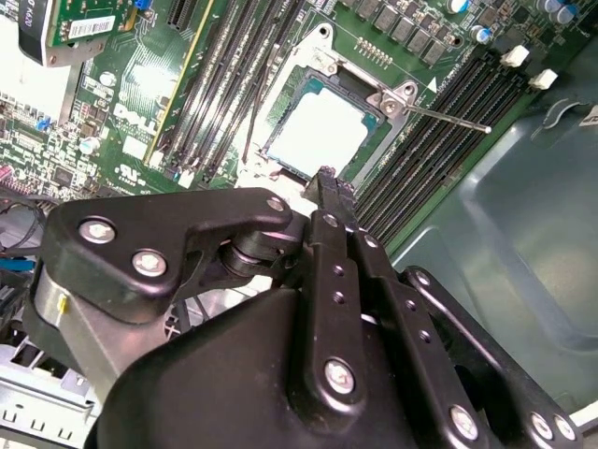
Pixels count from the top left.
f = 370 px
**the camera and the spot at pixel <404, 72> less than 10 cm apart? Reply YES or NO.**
NO

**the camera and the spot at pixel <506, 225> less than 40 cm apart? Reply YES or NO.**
YES

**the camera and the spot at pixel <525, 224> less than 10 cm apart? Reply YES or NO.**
NO

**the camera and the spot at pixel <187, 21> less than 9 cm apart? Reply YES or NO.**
NO

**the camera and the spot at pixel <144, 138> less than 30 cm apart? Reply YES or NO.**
YES

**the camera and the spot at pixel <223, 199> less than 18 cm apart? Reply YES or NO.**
YES

